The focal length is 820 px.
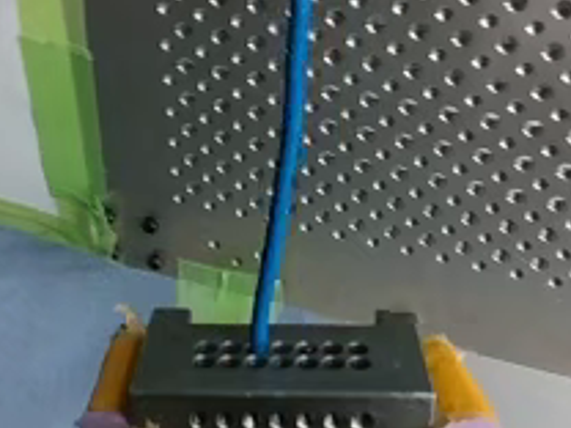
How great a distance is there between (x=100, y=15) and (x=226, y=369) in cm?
36.1

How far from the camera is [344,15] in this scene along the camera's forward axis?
40.0 cm

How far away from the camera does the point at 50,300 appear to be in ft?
2.106

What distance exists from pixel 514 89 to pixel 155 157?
0.208 meters

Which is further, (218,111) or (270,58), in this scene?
(218,111)

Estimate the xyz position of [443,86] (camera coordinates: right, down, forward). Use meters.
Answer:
(0.076, -0.061, 0.402)

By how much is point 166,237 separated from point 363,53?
18.8 centimetres

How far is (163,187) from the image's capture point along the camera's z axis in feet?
1.633

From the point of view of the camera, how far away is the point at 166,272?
54.1cm

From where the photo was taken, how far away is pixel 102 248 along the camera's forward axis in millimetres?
542

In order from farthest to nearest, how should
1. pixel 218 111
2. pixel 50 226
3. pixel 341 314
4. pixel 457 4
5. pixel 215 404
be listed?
pixel 50 226
pixel 341 314
pixel 218 111
pixel 457 4
pixel 215 404

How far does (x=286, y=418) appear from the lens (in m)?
0.109

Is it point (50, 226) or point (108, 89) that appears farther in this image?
point (50, 226)

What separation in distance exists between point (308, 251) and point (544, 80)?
17.1cm

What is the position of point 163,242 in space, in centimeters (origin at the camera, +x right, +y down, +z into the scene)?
(-7.8, 1.8, 52.5)

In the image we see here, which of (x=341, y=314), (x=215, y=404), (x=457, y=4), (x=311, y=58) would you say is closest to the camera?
(x=215, y=404)

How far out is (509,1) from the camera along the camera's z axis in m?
0.372

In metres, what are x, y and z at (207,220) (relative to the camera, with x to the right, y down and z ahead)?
(-0.048, 0.004, 0.503)

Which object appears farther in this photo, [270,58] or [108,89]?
[108,89]

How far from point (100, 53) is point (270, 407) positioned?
0.376m

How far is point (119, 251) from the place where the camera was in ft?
1.774

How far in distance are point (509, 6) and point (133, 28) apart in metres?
0.191

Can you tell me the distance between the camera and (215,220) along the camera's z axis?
50.1cm
